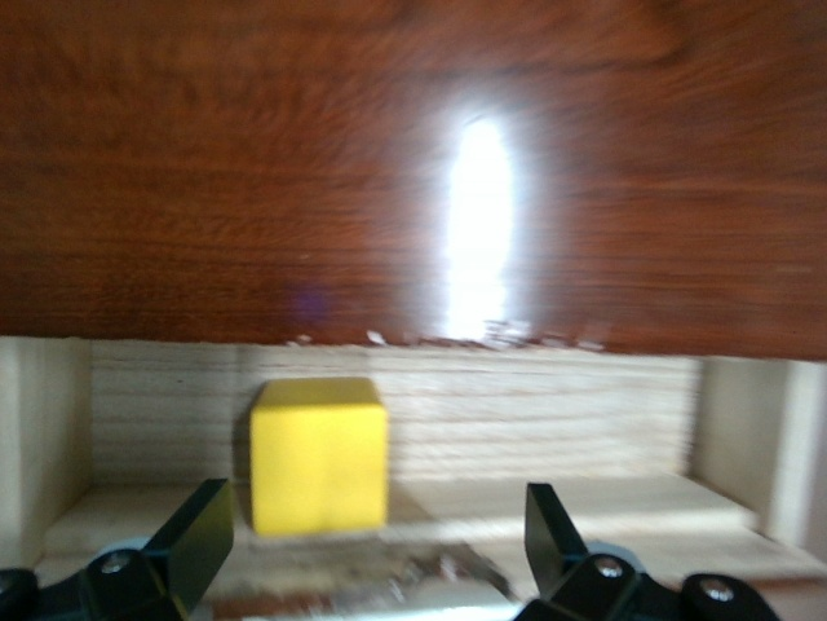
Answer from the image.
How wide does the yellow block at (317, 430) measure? 4.8 centimetres.
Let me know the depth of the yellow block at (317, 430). 17.9 centimetres.
